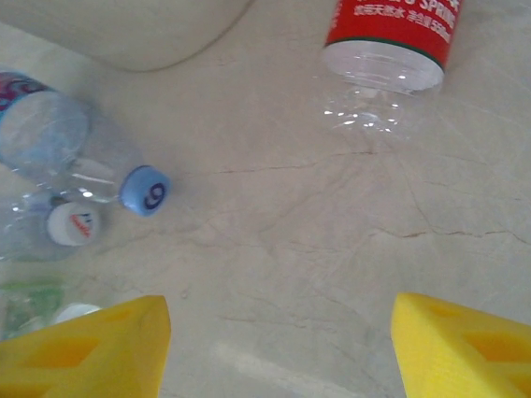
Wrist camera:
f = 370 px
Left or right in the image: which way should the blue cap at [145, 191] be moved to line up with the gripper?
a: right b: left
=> a
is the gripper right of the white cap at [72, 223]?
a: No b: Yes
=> b
